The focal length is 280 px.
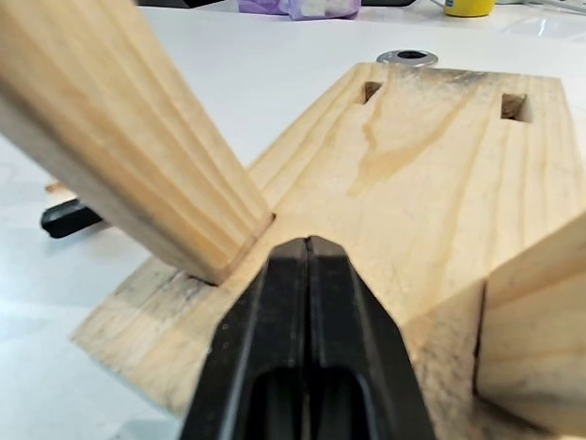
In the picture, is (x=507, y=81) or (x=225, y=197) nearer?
(x=225, y=197)

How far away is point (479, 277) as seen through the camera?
0.090m

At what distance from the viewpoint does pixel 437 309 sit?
0.084 m

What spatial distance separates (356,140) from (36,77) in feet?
0.422

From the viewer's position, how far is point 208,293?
0.097m

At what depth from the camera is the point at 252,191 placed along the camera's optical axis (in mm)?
110

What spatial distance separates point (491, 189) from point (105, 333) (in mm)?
153

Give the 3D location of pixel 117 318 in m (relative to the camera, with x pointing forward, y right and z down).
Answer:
(0.095, -0.059, 0.033)

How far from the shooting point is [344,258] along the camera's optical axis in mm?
76

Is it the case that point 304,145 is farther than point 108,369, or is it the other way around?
point 304,145

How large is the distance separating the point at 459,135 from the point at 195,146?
0.130 meters

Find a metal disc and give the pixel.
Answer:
(408,58)

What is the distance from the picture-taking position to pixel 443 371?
0.073 meters

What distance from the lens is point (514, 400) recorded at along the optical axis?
0.061m

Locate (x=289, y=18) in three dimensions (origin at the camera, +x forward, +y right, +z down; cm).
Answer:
(48.0, -0.6, -32.5)

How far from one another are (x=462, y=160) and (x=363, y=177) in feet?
0.153

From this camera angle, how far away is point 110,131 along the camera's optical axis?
7.3cm

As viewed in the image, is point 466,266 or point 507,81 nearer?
point 466,266
